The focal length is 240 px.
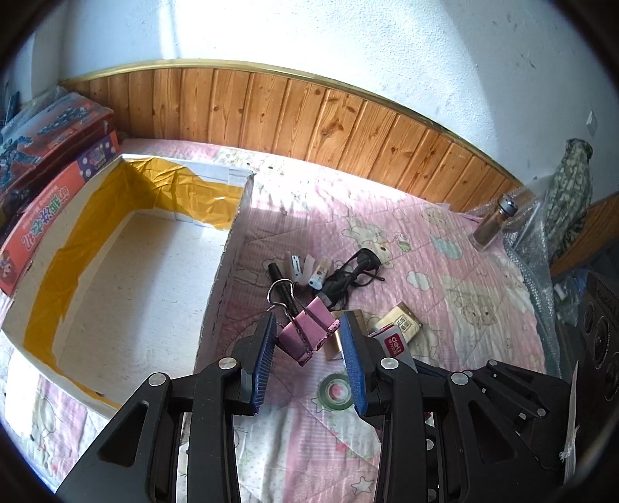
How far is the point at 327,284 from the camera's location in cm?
34.1

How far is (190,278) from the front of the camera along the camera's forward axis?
307 mm

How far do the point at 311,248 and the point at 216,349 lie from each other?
0.737 ft

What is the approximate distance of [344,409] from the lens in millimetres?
247

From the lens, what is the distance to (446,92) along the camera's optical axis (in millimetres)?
418

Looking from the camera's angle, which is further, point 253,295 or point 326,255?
point 326,255

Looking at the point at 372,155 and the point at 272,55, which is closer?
the point at 272,55

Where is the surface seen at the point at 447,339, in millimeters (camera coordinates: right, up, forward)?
(248, -145, 349)

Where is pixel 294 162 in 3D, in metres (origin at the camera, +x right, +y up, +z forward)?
(-0.028, 0.240, 0.575)

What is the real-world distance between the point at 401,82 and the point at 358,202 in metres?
0.328

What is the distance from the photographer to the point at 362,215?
509 mm

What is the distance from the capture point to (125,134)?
489 mm

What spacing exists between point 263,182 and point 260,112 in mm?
194

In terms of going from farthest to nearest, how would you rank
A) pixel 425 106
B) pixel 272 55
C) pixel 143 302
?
pixel 425 106
pixel 272 55
pixel 143 302

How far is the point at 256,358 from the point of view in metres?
0.082

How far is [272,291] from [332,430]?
0.670 ft

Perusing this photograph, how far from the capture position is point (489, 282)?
49.5 centimetres

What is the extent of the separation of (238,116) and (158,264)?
41.8cm

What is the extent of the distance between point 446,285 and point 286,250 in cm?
33.8

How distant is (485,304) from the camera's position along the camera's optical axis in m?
0.435

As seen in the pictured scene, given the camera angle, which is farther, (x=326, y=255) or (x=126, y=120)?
(x=126, y=120)

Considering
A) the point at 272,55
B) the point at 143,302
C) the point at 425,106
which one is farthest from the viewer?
the point at 425,106

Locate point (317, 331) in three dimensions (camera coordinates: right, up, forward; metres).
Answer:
(0.006, -0.040, 0.124)
